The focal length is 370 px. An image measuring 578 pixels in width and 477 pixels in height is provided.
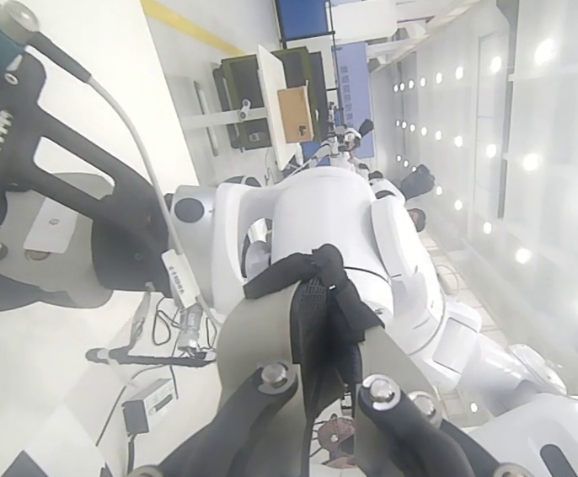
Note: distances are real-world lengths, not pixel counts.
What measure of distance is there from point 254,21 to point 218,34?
1867mm

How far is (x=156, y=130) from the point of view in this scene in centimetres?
65.0

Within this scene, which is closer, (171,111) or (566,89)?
(171,111)

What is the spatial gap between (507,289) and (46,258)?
21.621ft

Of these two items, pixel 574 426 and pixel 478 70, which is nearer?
pixel 574 426

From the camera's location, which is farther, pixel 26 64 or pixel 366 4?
pixel 366 4

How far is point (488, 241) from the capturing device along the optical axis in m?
6.061

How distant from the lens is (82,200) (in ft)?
0.552

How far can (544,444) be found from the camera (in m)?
0.384

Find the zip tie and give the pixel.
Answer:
(307, 458)

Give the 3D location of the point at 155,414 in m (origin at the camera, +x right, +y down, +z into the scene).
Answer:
(-0.546, 0.749, 1.557)

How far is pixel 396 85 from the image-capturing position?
7.158 metres

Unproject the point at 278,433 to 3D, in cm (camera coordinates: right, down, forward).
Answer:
(-0.2, 4.6, 8.2)

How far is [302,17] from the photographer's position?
6240mm

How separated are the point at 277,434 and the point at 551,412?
51.2 cm

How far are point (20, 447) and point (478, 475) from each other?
360mm

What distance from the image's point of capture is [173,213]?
207 millimetres

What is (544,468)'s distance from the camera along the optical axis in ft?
1.190
